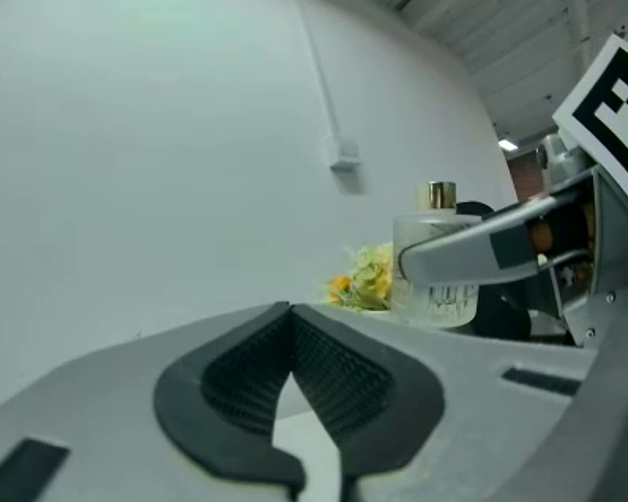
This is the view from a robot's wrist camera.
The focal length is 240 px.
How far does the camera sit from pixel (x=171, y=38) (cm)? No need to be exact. Measured from the camera, pixel (x=171, y=38) is 41 cm away.
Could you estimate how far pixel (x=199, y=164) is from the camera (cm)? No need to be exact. The z-distance from the camera to pixel (x=199, y=164) is 45 cm.
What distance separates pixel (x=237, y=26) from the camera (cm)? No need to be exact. The camera sees pixel (x=237, y=26) at a depth of 51 cm.
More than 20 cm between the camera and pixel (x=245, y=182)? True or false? True
